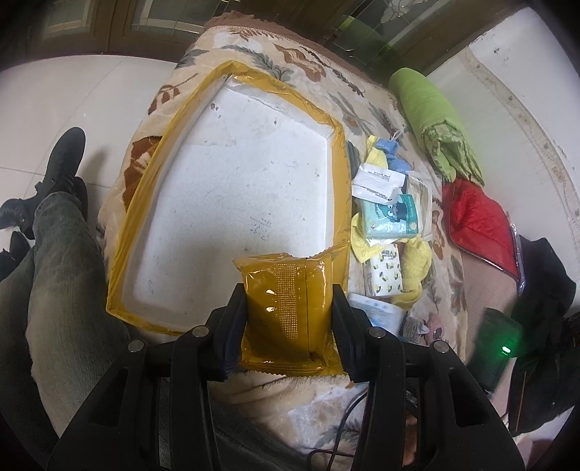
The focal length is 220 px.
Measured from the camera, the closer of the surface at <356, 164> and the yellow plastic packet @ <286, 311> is the yellow plastic packet @ <286, 311>.
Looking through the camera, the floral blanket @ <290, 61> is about 34 cm away.
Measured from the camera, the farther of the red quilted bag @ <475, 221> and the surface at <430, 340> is the red quilted bag @ <475, 221>.
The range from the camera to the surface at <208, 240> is 18 cm.
